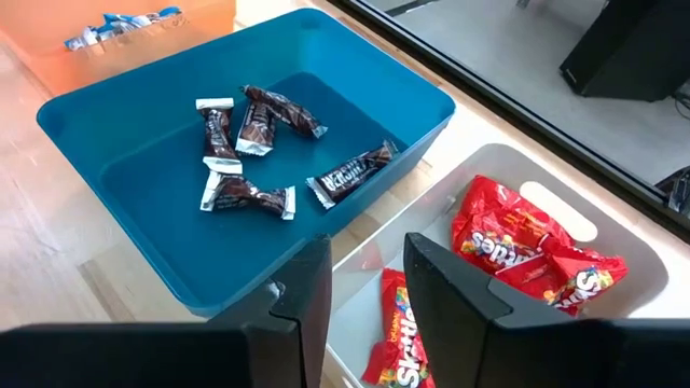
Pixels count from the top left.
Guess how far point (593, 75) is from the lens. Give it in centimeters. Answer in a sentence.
It's roughly 188.4 cm from the lens.
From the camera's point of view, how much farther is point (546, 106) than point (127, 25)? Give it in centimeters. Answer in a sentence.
That's about 154.7 cm.
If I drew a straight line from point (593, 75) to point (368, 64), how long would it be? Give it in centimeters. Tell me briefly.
Close to 210.8 cm.
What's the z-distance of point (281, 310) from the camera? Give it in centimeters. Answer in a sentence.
It's about 6.0 cm away.
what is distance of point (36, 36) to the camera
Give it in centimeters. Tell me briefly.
33.3 cm or so.
